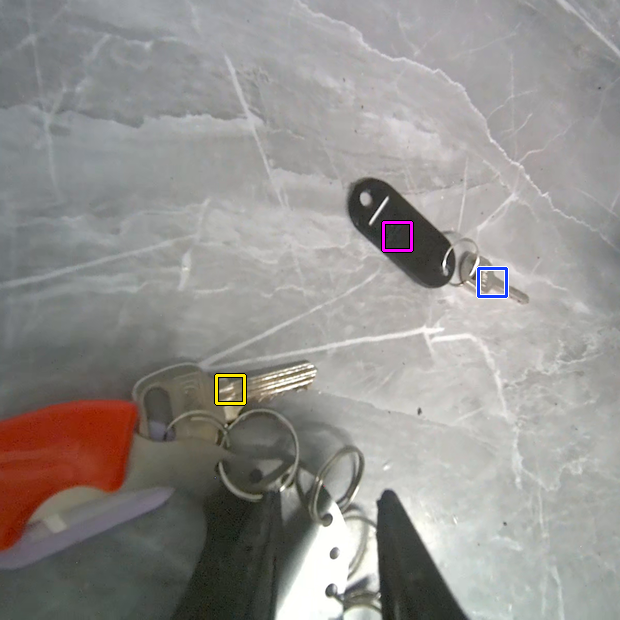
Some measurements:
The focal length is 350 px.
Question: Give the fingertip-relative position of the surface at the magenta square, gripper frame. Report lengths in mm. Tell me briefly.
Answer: 26 mm right, 54 mm up and 66 mm forward, gripper frame.

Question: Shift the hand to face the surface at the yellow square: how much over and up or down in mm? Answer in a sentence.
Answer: Move 29 mm left and 21 mm up to align with the surface at the yellow square.

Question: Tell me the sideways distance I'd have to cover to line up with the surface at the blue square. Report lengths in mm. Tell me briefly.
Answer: Estimate: 68 mm right.

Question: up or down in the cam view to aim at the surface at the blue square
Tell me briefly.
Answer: Move the hand up.

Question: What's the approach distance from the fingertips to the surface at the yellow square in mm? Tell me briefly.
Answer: 24 mm.

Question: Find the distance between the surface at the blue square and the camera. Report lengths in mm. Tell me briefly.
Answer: Estimated at 143 mm.

